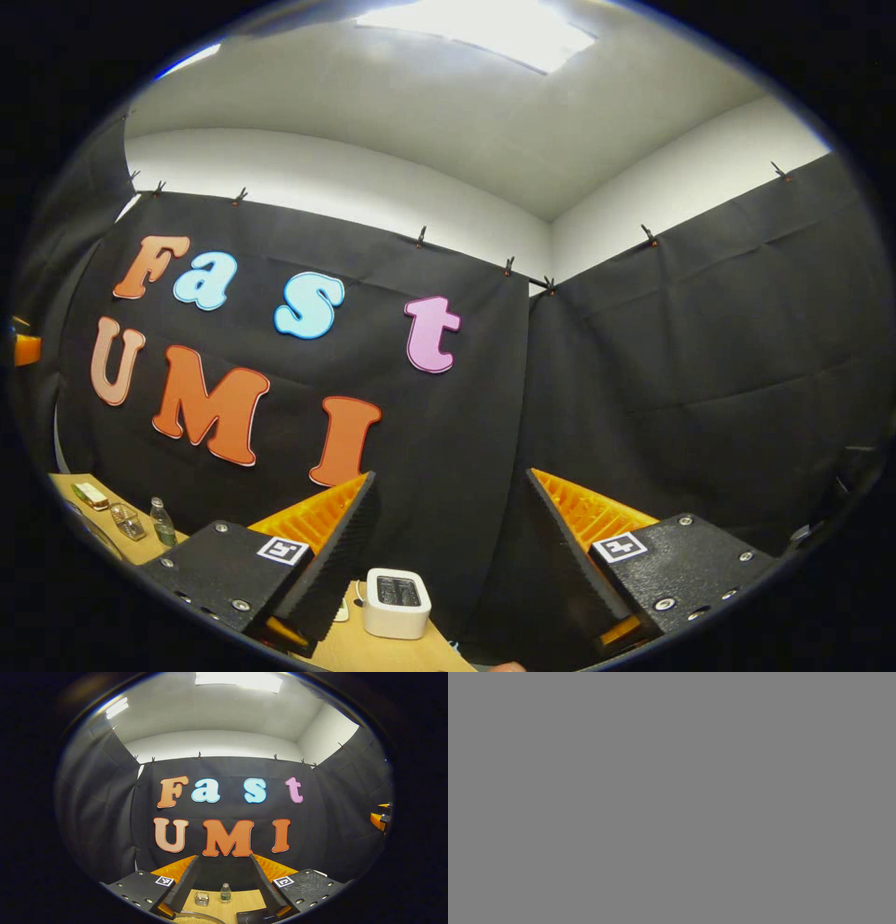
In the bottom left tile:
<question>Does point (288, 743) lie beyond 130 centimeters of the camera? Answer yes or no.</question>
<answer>yes</answer>
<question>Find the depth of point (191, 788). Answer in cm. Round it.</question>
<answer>I'd say 79 centimeters.</answer>
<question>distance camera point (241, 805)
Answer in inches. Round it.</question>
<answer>Approximately 31 inches.</answer>
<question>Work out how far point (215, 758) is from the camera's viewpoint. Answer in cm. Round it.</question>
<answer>Estimated at 86 centimeters.</answer>
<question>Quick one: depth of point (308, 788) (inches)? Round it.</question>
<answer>Point (308, 788) sits about 33 inches away.</answer>
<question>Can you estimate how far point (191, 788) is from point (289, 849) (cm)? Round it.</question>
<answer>I'd say 92 centimeters.</answer>
